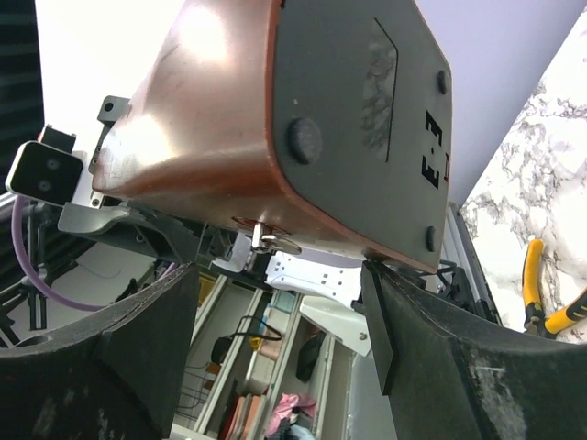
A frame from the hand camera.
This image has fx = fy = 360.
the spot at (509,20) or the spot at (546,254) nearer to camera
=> the spot at (546,254)
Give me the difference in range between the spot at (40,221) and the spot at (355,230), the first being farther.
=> approx. 70.4 cm
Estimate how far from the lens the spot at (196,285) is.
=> approx. 14.1 cm
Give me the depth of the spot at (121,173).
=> approx. 15.5 cm
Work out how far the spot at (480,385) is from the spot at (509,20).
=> approx. 66.5 cm
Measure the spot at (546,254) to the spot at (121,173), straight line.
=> approx. 42.5 cm
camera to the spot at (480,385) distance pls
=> approx. 5.5 cm
